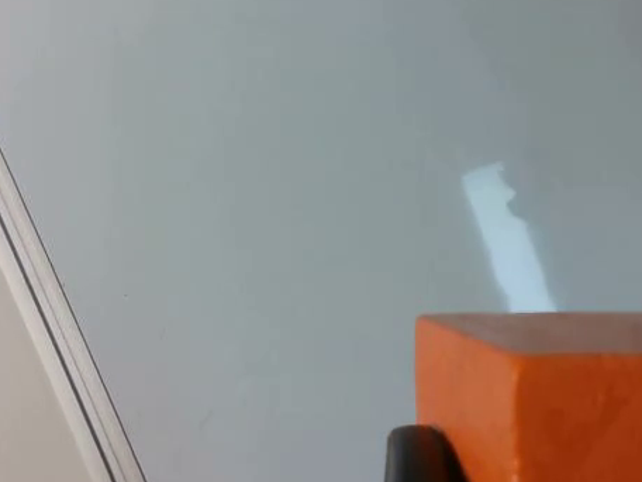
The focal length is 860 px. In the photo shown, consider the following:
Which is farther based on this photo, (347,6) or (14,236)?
(347,6)

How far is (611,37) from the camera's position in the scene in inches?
14.65

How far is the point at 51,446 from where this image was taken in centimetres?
32.3

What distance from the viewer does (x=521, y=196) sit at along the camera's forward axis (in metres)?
0.357

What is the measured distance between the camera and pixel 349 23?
362 mm

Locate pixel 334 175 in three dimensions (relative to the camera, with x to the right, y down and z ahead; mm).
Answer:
(5, -27, 350)

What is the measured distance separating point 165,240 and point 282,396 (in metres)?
0.076

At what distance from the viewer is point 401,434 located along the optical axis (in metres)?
0.112

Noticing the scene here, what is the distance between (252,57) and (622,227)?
0.168m

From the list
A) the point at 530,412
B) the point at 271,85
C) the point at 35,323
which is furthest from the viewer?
the point at 271,85

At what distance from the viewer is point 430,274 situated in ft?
1.141

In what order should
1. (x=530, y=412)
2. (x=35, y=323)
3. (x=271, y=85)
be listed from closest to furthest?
(x=530, y=412), (x=35, y=323), (x=271, y=85)

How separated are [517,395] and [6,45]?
0.308 meters

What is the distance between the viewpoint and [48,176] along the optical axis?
1.113ft

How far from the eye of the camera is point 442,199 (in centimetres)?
35.3

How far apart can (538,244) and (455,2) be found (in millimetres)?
108

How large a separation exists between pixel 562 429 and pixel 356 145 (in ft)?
0.881

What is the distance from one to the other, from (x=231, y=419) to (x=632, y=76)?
21.9 centimetres

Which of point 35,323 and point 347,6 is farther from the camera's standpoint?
point 347,6

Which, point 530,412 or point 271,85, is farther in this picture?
point 271,85

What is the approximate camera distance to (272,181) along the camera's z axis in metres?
0.348

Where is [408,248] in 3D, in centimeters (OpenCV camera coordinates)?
(3.6, 0.3, 34.9)

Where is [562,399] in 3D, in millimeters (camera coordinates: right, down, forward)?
(25, 17, 92)
